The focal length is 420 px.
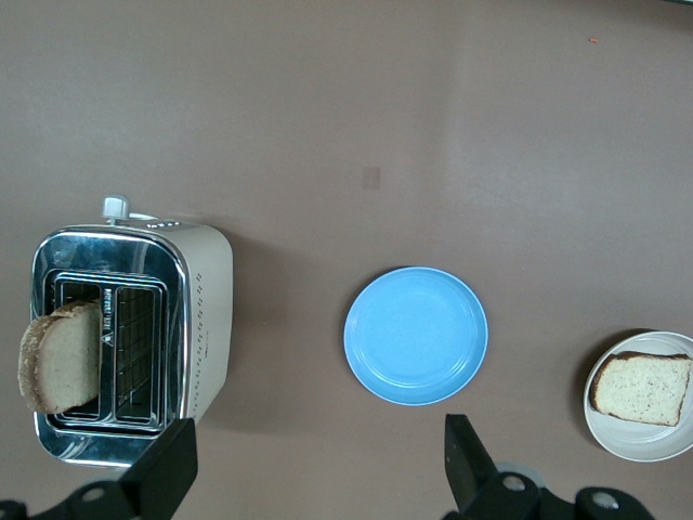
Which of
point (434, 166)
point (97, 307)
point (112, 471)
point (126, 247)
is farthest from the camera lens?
point (112, 471)

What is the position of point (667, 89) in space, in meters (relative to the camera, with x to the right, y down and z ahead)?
(0.424, -0.234, 0.557)

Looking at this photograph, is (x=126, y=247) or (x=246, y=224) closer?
(x=126, y=247)

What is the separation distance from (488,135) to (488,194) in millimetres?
78

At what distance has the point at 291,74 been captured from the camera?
54.8cm

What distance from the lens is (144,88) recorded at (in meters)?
0.548

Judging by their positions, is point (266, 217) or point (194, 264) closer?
point (194, 264)

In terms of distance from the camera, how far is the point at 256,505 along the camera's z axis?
2.096ft

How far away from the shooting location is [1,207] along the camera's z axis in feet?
1.862

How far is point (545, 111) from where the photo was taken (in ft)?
1.834

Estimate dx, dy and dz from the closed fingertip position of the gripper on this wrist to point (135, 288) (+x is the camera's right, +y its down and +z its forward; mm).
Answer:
(-202, -38, 248)

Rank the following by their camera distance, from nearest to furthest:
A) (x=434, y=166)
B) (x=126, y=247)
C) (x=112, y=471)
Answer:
1. (x=126, y=247)
2. (x=434, y=166)
3. (x=112, y=471)

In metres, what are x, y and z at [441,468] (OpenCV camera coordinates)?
(0.138, 0.310, 0.633)

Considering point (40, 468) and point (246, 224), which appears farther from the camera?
point (40, 468)

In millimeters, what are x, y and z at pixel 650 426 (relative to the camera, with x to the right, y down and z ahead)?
(444, 240, 616)

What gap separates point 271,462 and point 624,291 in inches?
22.58

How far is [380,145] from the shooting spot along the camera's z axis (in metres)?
0.563

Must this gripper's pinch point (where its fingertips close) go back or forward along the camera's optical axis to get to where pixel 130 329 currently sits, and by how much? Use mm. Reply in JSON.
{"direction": "forward", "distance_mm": 263}

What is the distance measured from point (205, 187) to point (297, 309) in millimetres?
209

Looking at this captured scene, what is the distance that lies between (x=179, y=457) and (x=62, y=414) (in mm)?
381

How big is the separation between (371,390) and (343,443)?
0.104 meters

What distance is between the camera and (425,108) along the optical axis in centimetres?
55.6

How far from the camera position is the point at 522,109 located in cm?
55.8

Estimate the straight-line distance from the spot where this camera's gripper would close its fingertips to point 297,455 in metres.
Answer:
0.519

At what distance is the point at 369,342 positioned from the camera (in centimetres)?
59.5

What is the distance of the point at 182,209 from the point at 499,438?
22.34 inches

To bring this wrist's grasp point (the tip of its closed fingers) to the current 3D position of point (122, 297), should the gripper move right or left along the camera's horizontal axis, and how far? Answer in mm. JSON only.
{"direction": "left", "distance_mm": 214}
